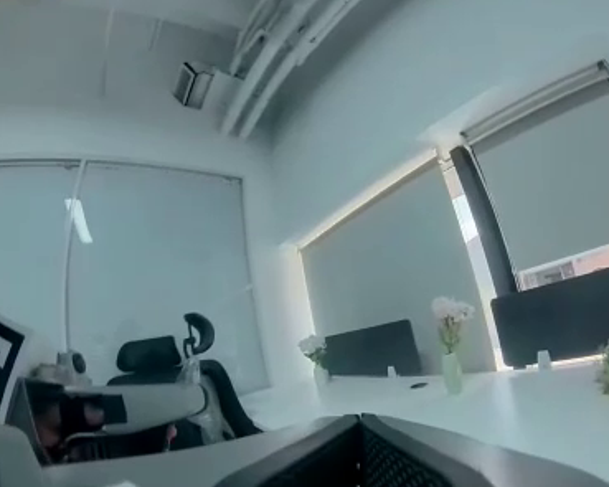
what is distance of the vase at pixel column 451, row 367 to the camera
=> 56.1 centimetres
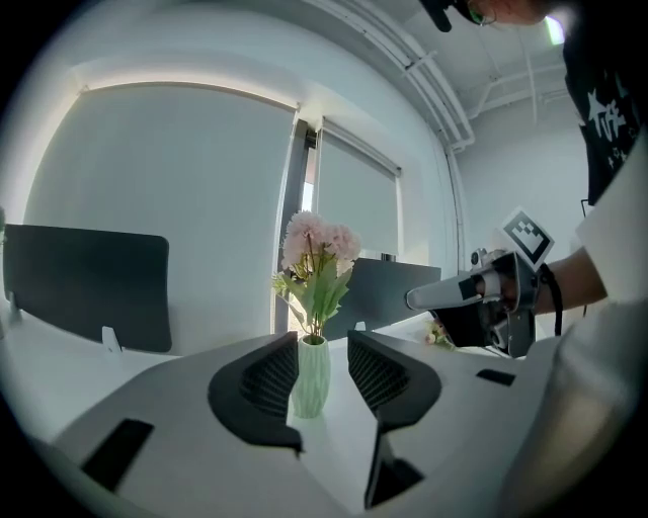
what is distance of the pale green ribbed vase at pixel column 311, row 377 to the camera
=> 15.7 centimetres
